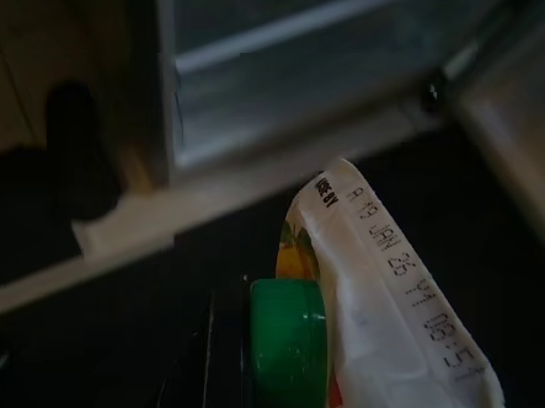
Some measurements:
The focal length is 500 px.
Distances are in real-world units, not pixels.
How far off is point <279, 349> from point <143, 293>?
The distance is about 0.639 m.

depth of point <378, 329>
Somewhere near 0.079 m.

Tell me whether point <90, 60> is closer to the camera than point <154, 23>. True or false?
False

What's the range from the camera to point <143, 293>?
Estimated at 0.687 m.

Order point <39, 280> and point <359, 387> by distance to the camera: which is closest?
Closer: point <359, 387>

